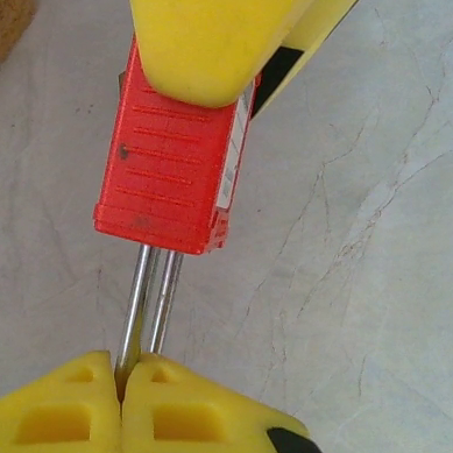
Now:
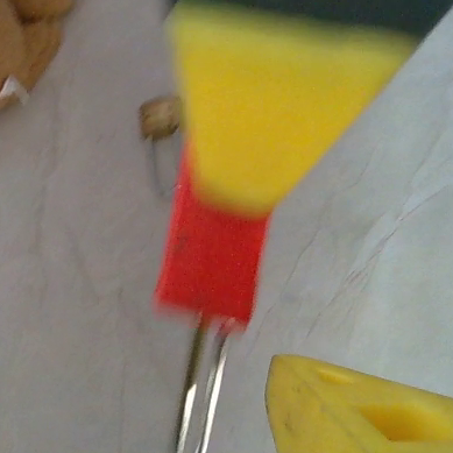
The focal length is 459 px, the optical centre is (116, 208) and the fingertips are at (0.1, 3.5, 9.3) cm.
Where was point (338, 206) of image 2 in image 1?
[330, 176]
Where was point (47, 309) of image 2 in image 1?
[21, 291]
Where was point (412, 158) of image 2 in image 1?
[408, 124]
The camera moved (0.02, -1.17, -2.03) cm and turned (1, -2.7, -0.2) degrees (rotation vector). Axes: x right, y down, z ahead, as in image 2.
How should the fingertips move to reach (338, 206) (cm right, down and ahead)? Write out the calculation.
Match in image 1: (330, 176)
Lens distortion: small
Without the rotation = (330, 176) rotated by (-1, 2.7, 0.2) degrees = (357, 184)
Disparity in y = 184 - 206 = -22 px
Pixels from centre = 184 - 208 = -24 px
Depth = (focal length × move down - pixels from centre × move ahead) / disparity = (459 × (-1.17) - (-24) × (-2.03)) / (-22) = (-537.03 - 48.72) / (-22) = -585.75 / (-22) = 26.6 cm
Right of the camera = (x - centre x) × depth / focal length = (338 - 116) × 26.6 / 459 = 12.9 cm
Down from the camera = (y - centre y) × depth / focal length = (206 - 208) × 26.6 / 459 = -0.1 cm
Offset = (right, down, depth) - fingertips = (12.9, -0.1, 26.6) - (0.1, 3.5, 9.3) = (12.8, -3.6, 17.3) cm
Between the fingers? no
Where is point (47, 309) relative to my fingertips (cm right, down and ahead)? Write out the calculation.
Match in image 1: (21, 291)
Lens distortion: small
Without the rotation = (21, 291) rotated by (-1, 2.7, 0.2) degrees = (43, 298)
Disparity in y = 298 - 309 = -11 px
Pixels from centre = 298 - 208 = 90 px
Depth = (focal length × move down - pixels from centre × move ahead) / disparity = (459 × (-1.17) - 90 × (-2.03)) / (-11) = (-537.03 - (-182.7)) / (-11) = -354.33 / (-11) = 32.2 cm
Right of the camera = (x - centre x) × depth / focal length = (47 - 116) × 32.2 / 459 = -4.8 cm
Down from the camera = (y - centre y) × depth / focal length = (309 - 208) × 32.2 / 459 = 7.1 cm
Offset = (right, down, depth) - fingertips = (-4.8, 7.1, 32.2) - (0.1, 3.5, 9.3) = (-4.9, 3.6, 22.9) cm
Between the fingers? no
